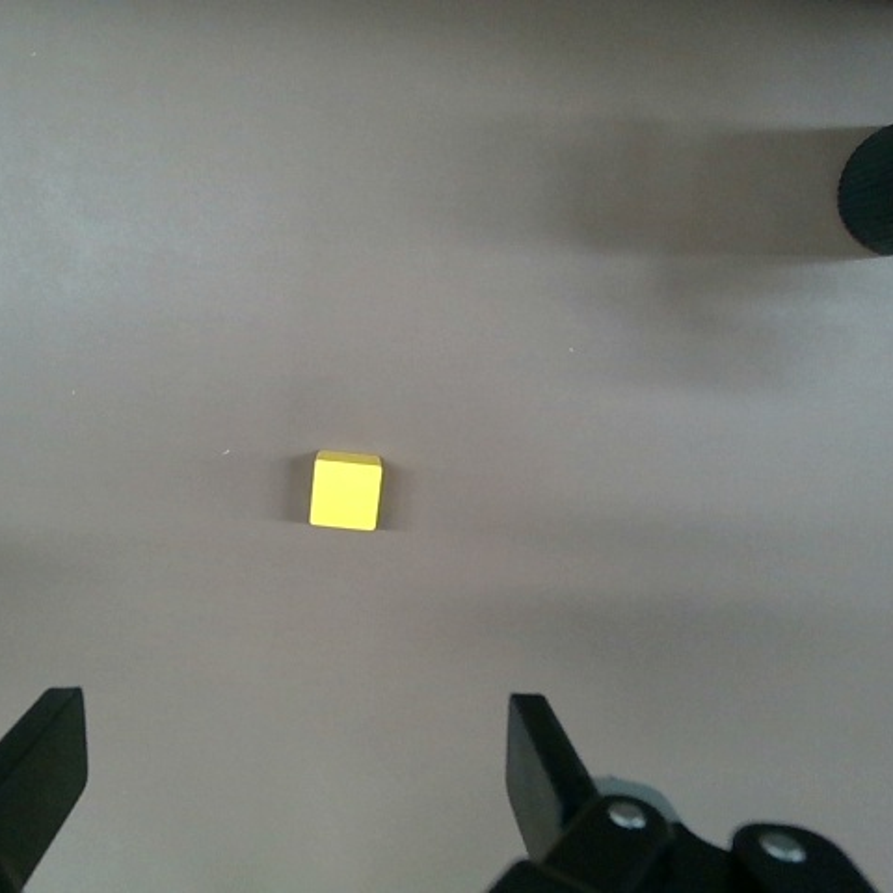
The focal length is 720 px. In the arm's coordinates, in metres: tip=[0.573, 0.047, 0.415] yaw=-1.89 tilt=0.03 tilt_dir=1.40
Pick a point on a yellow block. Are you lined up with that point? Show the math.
Yellow block: at (348, 479)
Where the gripper would land: (344, 469)
Offset right in the picture ≈ 0.003 m
Offset up in the picture ≈ -0.007 m
Picture right, in the arm's axes = (cos(yaw), sin(yaw)) = (cos(-1.89), sin(-1.89)) = (-0.314, -0.949)
Picture up, in the arm's axes = (-sin(yaw), cos(yaw)) = (0.949, -0.314)
Move = offset right × picture right + offset up × picture up = 0.003 × (-0.314, -0.949) + (-0.007) × (0.949, -0.314) = (-0.008, -0.001) m
New position = tip + move = (0.573, 0.047) + (-0.008, -0.001) = (0.565, 0.046) m
Distance to move = √((-0.008)² + (-0.001)²) = 0.008 m
Lined up (within 0.02 m)? 0.008 < 0.02, so yes
